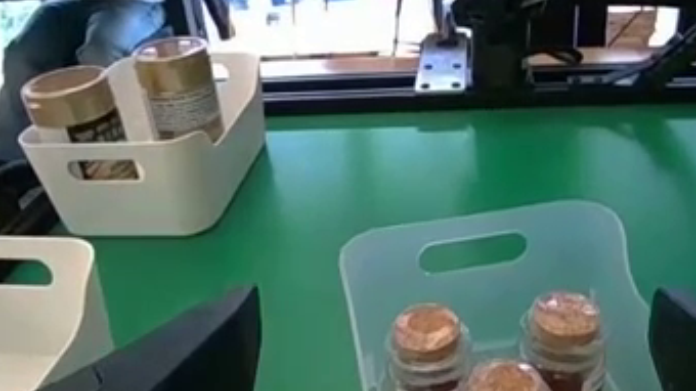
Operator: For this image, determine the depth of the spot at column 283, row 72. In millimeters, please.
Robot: About 746 millimeters from the camera.
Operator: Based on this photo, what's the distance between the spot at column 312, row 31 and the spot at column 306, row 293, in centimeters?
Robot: approx 301.2 centimeters
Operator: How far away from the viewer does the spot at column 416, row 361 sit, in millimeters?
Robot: It's about 283 millimeters away.
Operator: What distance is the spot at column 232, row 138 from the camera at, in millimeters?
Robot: Close to 529 millimeters.
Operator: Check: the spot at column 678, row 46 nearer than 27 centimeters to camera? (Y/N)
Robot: N.
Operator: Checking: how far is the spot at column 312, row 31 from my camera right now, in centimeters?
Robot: Roughly 330.8 centimeters.
